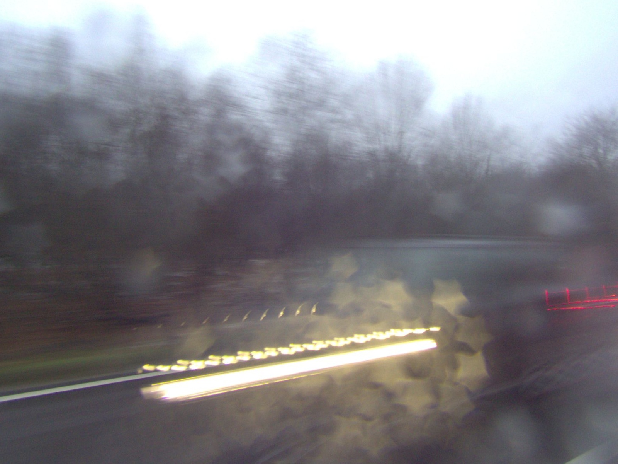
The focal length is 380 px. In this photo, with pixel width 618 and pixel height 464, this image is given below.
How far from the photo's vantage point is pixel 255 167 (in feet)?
47.3

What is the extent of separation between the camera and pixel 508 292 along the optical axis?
11.4 feet

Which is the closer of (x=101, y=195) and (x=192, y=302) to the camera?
(x=101, y=195)

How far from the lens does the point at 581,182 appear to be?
90.3 feet

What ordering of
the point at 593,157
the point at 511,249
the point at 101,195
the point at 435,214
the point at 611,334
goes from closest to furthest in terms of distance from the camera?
1. the point at 511,249
2. the point at 611,334
3. the point at 101,195
4. the point at 435,214
5. the point at 593,157

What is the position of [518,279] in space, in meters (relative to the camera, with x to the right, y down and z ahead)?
(2.46, 0.54, 4.57)

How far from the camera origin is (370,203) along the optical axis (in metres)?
20.7

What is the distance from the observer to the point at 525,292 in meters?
3.63

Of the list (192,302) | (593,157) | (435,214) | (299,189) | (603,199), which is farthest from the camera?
(603,199)

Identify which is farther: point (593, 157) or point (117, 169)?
point (593, 157)

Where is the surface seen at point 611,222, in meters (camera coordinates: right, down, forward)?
(22.25, -0.70, 28.86)

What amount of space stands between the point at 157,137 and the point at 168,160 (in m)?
0.96

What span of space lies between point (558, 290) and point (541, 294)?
223 millimetres

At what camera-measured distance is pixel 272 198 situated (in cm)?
1449

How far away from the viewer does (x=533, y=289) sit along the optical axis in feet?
12.2

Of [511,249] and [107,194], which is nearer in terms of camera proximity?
[511,249]

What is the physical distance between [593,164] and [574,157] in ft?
4.79

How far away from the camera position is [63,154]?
7409mm

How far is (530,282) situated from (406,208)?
55.4 ft

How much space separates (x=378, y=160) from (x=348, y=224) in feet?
10.7

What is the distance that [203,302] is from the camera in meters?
15.8

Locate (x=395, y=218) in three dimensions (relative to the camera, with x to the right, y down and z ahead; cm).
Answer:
(468, -72, 2088)

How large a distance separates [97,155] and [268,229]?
5.62 m
